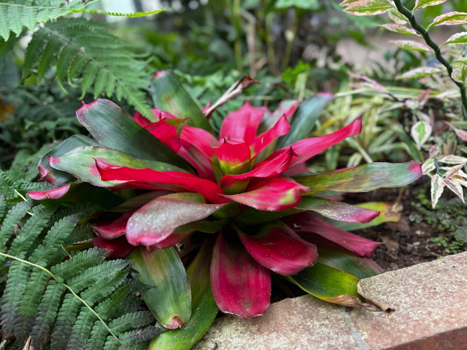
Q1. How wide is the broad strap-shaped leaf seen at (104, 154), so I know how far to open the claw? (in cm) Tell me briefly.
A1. roughly 5.2 cm

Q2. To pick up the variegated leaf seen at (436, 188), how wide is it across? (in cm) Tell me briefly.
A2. Close to 1.7 cm.

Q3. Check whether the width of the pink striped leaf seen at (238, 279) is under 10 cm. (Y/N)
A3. Y

